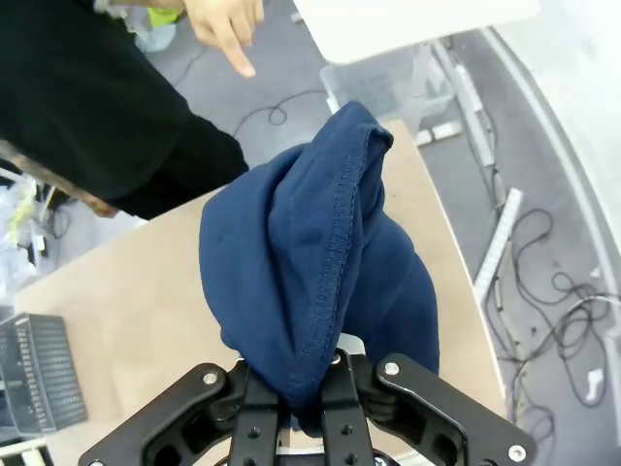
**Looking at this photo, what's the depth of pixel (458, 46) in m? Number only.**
1.55

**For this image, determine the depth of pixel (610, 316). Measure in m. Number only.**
1.20

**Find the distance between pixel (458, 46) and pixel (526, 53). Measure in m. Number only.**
0.37

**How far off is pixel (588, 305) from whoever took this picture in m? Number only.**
1.24

